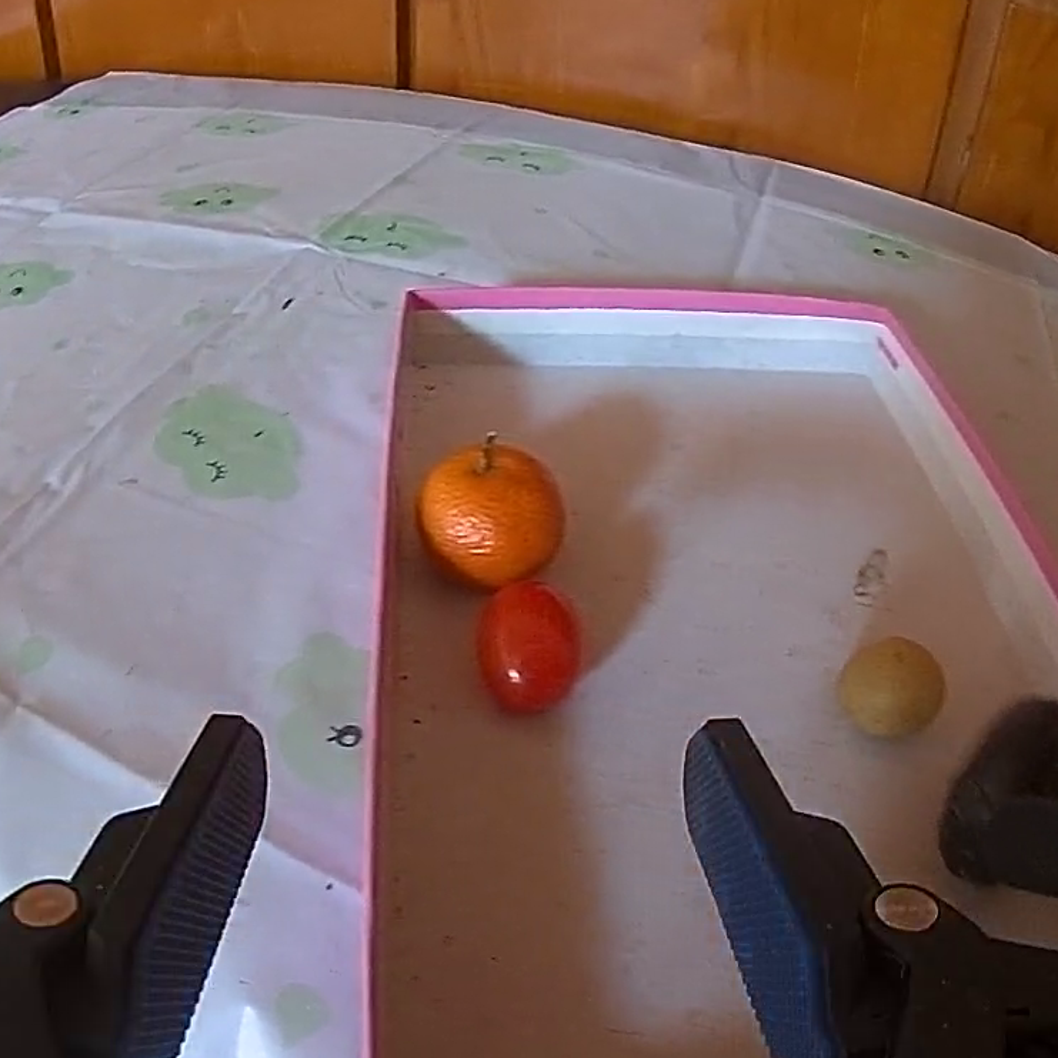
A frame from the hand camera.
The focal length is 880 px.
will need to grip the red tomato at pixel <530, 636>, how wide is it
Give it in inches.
About 1.0in across.
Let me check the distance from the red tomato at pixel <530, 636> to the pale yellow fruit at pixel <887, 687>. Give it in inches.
Roughly 3.5in.
